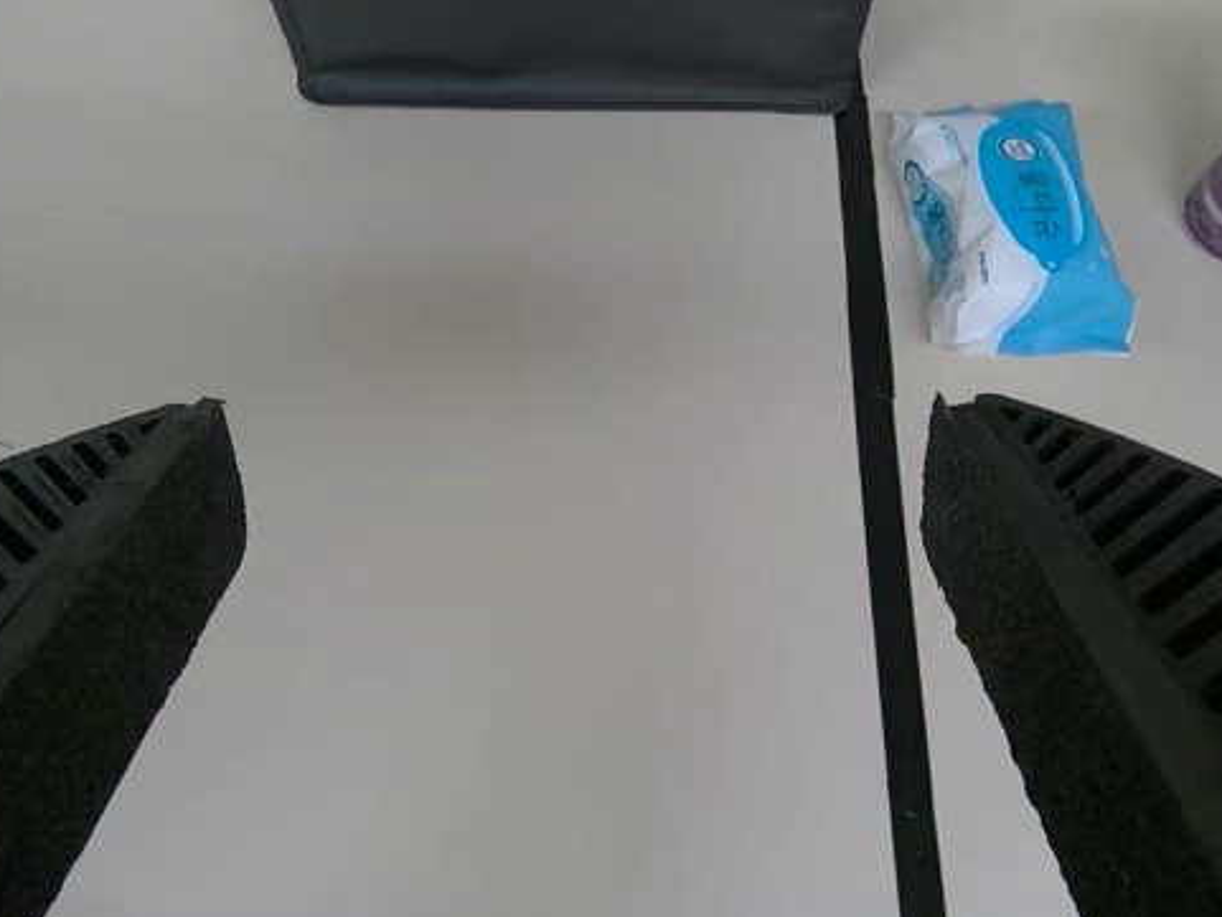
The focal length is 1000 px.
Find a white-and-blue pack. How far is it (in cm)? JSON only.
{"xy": [1022, 280], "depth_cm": 43.9}
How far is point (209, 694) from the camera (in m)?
0.409
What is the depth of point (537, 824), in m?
0.390
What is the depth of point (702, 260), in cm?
50.1
